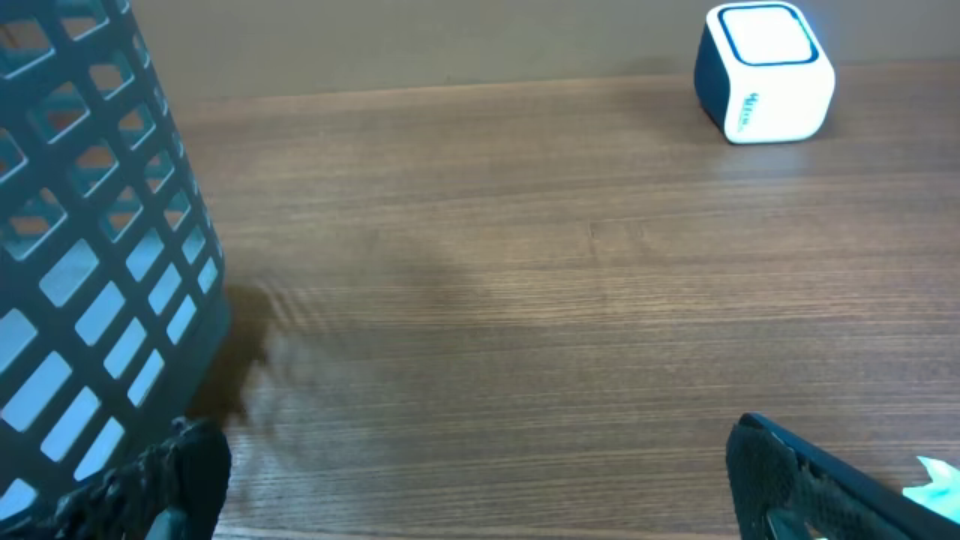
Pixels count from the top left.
[request] Checking: how far is the white cube from my camera right now?
[reply] 41.1 cm or so.
[request] Looking through the gripper camera, what's the vertical distance between the gripper's aim line and the white cube?
[reply] I'd say 3.6 cm up.
[request] If the gripper were to line up with the white cube, would it shift left or right?
[reply] That's right.
